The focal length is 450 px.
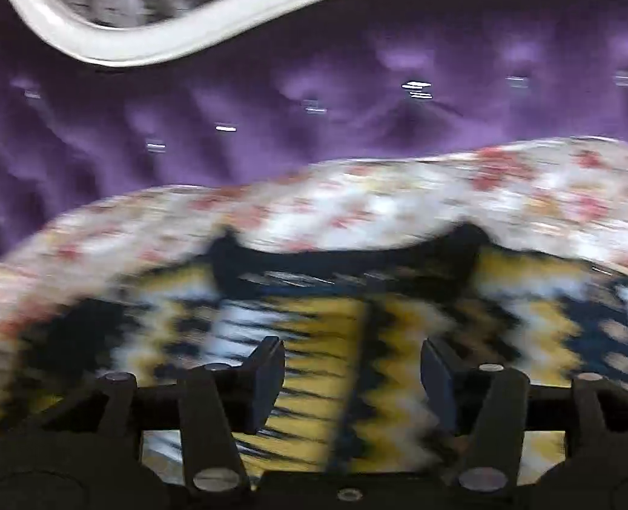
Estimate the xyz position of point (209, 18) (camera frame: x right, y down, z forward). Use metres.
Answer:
(-0.103, -0.223, 0.380)

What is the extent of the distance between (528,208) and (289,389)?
0.186 m

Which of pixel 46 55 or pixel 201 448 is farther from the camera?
pixel 46 55

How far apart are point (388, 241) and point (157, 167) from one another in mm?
291

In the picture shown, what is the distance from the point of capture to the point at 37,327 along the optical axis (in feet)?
0.944

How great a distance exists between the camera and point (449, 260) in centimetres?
23.8

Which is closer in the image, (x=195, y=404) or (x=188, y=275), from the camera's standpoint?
(x=195, y=404)

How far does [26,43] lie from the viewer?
41.5cm

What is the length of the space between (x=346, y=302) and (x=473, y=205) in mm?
119

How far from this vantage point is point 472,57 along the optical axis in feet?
1.007

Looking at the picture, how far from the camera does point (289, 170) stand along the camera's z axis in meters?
0.406

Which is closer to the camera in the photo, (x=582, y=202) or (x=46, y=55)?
(x=582, y=202)

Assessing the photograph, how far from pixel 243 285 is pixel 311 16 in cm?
23.0

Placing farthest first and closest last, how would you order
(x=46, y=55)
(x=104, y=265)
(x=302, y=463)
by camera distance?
(x=46, y=55) > (x=104, y=265) > (x=302, y=463)

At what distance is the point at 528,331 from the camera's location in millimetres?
184

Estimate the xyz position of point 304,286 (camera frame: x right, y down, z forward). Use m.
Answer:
(-0.006, 0.018, 0.262)

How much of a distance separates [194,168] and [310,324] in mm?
278

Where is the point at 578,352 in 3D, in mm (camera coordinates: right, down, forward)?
(113, 43, 167)

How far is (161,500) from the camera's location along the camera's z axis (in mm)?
52

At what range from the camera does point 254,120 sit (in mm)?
397

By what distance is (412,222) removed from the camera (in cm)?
29.1

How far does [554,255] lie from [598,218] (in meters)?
0.058

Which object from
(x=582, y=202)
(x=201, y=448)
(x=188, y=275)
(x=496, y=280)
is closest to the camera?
(x=201, y=448)
